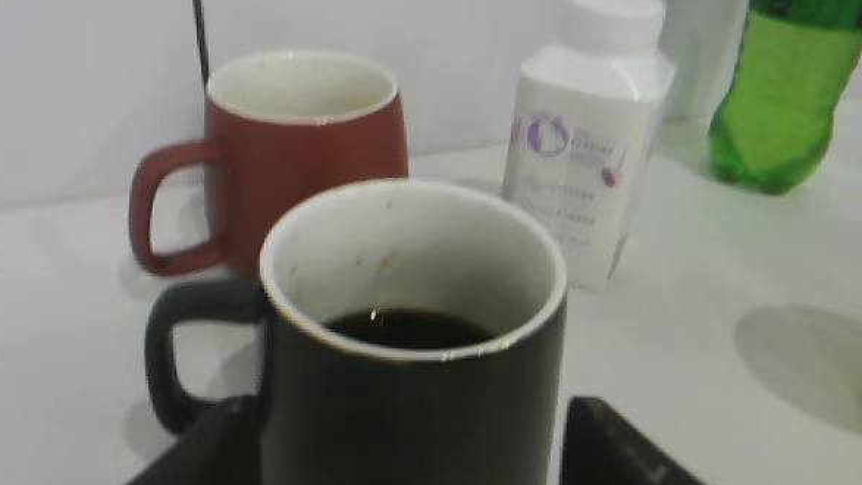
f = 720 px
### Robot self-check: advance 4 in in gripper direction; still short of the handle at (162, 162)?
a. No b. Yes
b. Yes

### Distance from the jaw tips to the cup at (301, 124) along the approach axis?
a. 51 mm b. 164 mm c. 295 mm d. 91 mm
b. 164 mm

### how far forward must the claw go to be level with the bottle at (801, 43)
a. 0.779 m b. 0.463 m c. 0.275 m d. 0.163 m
c. 0.275 m

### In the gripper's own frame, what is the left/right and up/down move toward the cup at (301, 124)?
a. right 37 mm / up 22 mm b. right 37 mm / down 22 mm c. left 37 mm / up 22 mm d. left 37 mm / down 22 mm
c. left 37 mm / up 22 mm

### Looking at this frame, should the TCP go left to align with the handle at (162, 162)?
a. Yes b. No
a. Yes

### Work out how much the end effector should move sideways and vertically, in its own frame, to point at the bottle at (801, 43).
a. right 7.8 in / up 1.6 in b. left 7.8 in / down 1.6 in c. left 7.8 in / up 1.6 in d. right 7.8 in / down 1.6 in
a. right 7.8 in / up 1.6 in

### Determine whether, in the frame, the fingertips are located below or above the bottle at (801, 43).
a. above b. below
b. below

